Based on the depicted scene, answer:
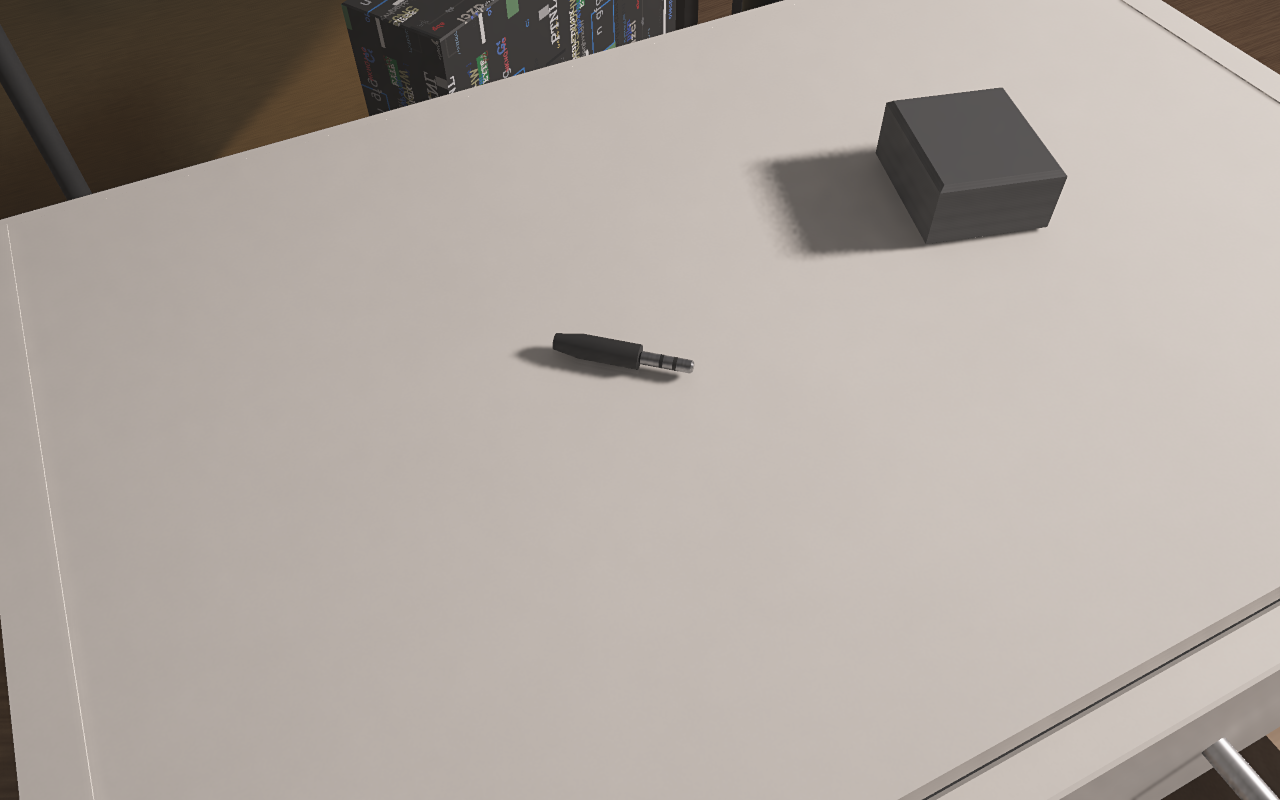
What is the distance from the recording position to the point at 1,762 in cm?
53.2

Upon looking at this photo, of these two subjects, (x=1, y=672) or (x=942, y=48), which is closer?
(x=942, y=48)

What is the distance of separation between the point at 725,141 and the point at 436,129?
0.304ft

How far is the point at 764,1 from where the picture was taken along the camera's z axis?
2.281 feet

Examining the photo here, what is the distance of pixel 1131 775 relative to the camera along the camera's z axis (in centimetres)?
23.9

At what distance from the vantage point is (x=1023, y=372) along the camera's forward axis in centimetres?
25.7

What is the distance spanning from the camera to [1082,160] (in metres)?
0.311

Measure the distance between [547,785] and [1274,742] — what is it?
14.10 inches

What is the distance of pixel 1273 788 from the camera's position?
419 millimetres

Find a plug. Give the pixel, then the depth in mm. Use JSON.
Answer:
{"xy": [616, 352], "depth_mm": 254}

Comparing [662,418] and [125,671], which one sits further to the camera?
[662,418]

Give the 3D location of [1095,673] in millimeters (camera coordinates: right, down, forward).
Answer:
(93, 56, 205)

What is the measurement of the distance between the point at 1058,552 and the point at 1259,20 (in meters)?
2.912

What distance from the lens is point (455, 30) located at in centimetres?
44.3

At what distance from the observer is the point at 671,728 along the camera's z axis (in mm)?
199

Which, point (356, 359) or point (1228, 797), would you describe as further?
point (1228, 797)

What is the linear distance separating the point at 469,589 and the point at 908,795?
0.322 ft

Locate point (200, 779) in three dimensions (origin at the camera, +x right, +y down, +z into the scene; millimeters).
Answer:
(-84, 73, 193)
